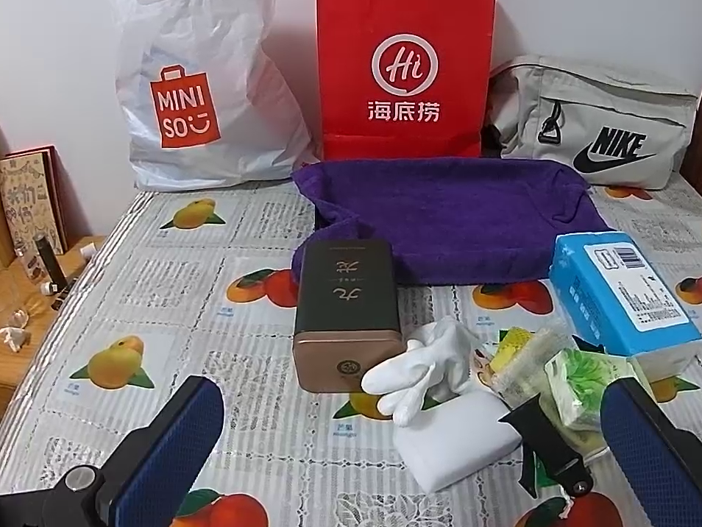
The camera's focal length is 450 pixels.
A vertical line starts at the photo's centre and slides sideways. To reach a side edge without ever crossing the folded white cloth seen at <458, 440>, which way should it slide, right or left?
Left.
If you counted objects on each side of the photo's vertical midline, which side's count, right or left, would include the white Miniso bag seen at <201, 94>?
Left.
